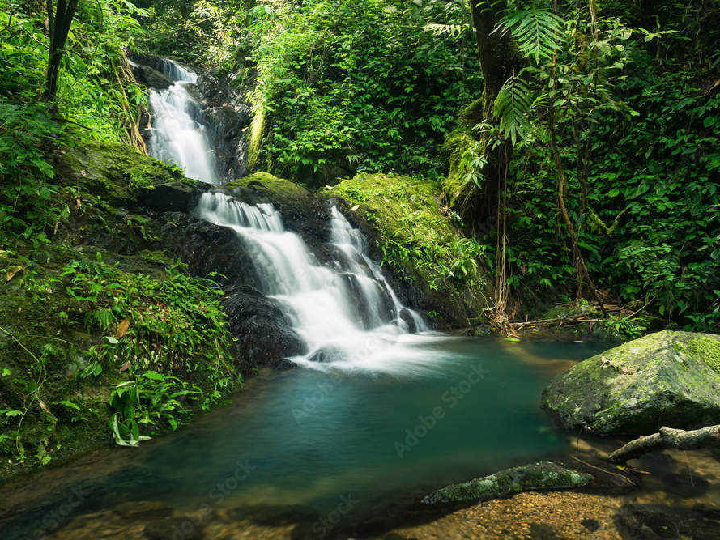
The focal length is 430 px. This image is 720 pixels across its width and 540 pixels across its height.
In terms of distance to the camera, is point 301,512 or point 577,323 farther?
point 577,323

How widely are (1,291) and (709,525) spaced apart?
4.74 metres

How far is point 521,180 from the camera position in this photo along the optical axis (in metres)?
7.67

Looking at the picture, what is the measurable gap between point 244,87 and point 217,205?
24.9 ft

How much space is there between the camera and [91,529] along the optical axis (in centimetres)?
225

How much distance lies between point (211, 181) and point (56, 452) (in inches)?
344

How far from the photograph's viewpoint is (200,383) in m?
3.99

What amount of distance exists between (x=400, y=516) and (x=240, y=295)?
3.63 metres

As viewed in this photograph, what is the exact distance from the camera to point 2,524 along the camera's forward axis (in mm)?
2288

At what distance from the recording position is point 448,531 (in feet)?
7.07

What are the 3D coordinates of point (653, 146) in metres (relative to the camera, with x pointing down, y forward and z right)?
(-2.04, 6.91, 4.84)

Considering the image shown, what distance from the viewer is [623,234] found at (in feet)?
23.6

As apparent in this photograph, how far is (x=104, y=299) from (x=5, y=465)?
1.39 metres

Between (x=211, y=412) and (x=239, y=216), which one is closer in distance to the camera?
(x=211, y=412)

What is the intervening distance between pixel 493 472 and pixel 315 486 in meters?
1.19

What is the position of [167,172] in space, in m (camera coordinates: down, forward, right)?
(-1.44, 6.51, -2.84)

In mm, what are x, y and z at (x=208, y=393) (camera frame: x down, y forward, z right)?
(1122, 3966, -1366)

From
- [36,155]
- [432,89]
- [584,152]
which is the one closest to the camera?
[36,155]

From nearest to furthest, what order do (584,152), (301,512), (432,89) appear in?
1. (301,512)
2. (584,152)
3. (432,89)

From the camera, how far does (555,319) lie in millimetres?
6912

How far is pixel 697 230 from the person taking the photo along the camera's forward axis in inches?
245

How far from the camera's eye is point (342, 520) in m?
2.34
